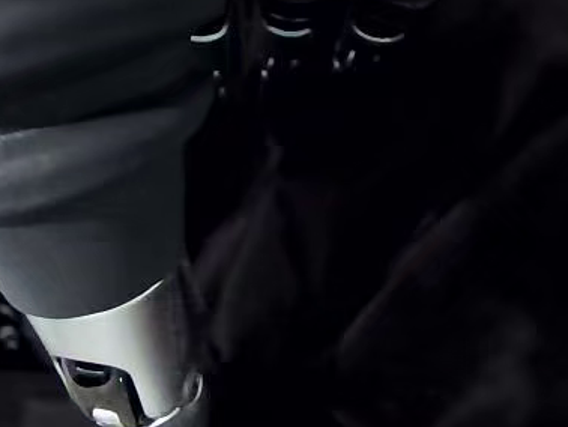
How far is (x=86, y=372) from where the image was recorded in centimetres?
6.6

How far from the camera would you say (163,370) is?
0.070 meters

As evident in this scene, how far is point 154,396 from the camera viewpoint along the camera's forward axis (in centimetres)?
7.2

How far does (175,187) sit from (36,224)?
17mm

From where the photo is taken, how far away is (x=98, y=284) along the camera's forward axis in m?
0.058

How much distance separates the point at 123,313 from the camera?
2.40 inches

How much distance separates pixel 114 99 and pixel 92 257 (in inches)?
0.78

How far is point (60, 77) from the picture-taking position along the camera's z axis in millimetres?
45

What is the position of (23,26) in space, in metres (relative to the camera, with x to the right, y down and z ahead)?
(-0.024, -0.017, 0.040)

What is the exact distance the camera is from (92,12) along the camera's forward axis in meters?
0.043

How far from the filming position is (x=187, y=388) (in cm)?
7.6

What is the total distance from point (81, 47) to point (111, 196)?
1.7 cm

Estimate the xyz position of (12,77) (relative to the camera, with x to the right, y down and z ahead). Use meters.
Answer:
(-0.026, -0.013, 0.042)

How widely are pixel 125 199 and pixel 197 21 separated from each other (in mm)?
23

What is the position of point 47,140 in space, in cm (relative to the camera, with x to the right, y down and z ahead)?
(-2.6, -0.8, 4.8)

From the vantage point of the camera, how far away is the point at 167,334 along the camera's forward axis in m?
0.067

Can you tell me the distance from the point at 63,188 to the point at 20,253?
0.012 metres

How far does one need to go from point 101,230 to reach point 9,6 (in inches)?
1.00
